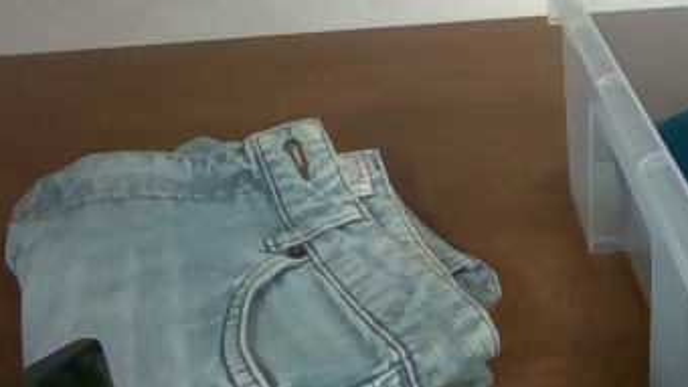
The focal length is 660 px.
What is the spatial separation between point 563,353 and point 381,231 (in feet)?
0.341

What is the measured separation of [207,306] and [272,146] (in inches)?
4.11

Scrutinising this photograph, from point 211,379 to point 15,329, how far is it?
0.164m

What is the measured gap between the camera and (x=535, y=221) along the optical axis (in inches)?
14.59

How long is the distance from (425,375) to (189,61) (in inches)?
17.22

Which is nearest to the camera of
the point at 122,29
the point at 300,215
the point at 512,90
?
the point at 300,215

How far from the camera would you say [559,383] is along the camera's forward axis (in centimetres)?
28.5

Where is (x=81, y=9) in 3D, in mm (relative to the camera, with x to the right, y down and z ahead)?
(-239, -171, 632)

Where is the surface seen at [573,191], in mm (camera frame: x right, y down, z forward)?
(137, -1, 378)

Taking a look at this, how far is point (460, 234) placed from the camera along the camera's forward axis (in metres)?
0.373

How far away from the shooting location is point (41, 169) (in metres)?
0.494

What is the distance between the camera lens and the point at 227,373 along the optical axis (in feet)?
0.844

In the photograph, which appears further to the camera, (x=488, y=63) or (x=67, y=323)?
(x=488, y=63)

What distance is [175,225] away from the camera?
347 mm

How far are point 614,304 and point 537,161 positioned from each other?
128mm

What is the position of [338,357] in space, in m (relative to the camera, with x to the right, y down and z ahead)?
(-0.001, 0.062, 0.259)

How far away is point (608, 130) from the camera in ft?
0.716

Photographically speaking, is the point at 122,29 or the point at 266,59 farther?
the point at 122,29

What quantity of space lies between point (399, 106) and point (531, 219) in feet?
0.526

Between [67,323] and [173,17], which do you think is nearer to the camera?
[67,323]

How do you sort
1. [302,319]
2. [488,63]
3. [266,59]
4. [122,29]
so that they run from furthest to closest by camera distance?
[122,29]
[266,59]
[488,63]
[302,319]

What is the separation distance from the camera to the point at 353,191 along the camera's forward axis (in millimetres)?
362

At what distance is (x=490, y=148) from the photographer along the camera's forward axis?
1.424ft
